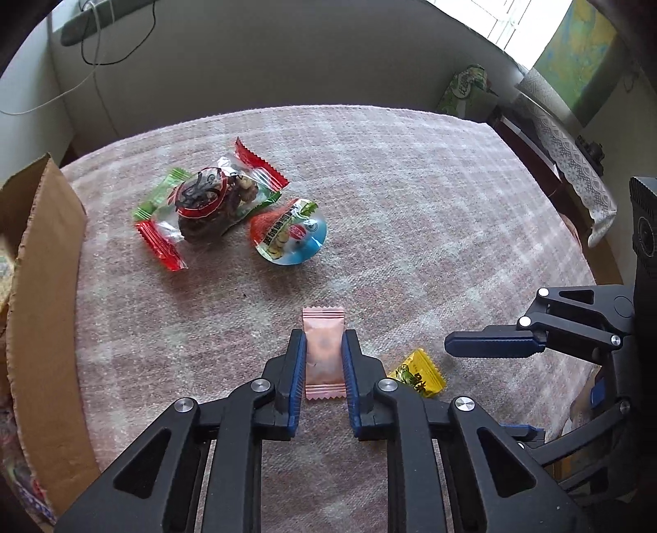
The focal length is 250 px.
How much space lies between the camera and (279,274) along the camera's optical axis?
140 millimetres

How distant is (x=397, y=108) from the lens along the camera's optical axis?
2.240ft

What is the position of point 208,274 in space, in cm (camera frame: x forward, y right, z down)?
(13.1, -6.5, 0.1)

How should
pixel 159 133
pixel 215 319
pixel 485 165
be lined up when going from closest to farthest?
pixel 215 319 < pixel 159 133 < pixel 485 165

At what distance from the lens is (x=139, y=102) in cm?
35.5

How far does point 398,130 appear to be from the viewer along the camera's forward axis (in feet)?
0.768

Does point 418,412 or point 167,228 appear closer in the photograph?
point 418,412

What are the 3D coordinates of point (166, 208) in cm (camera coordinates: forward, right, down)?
(13.8, -10.2, -4.2)

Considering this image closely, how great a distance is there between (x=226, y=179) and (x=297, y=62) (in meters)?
0.564

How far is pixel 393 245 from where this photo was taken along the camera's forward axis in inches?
6.47

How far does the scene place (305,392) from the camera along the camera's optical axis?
4.49 inches

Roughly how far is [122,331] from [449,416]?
0.159 m

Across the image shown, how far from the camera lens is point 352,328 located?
134 mm

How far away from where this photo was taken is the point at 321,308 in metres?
0.132

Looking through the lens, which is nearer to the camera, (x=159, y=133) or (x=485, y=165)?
(x=159, y=133)

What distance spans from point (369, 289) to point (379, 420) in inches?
3.47

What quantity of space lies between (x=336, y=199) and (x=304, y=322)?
9.1cm

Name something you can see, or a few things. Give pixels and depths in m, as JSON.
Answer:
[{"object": "plaid cloth", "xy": [411, 197], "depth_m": 0.190}, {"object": "pink sachet", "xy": [325, 353], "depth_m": 0.120}]
